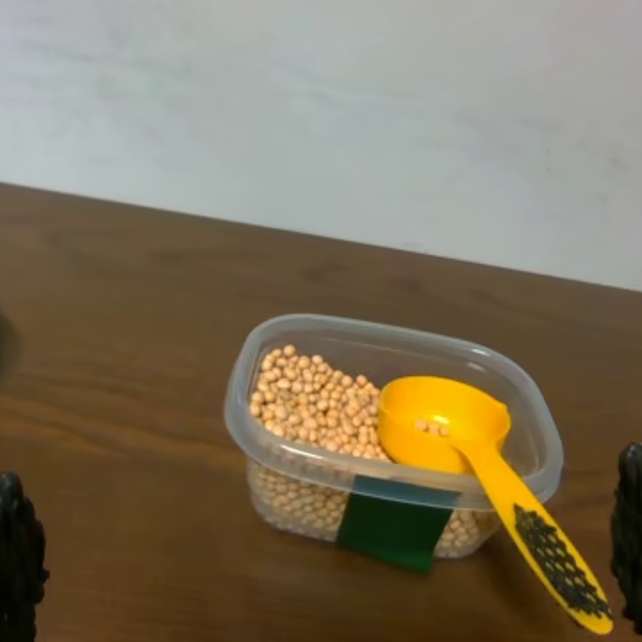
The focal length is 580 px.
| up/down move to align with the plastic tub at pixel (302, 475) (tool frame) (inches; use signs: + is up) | -3.5 |
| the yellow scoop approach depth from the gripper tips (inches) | 5.8 |
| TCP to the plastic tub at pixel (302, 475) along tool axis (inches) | 4.8 |
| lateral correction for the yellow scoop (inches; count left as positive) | -2.2 |
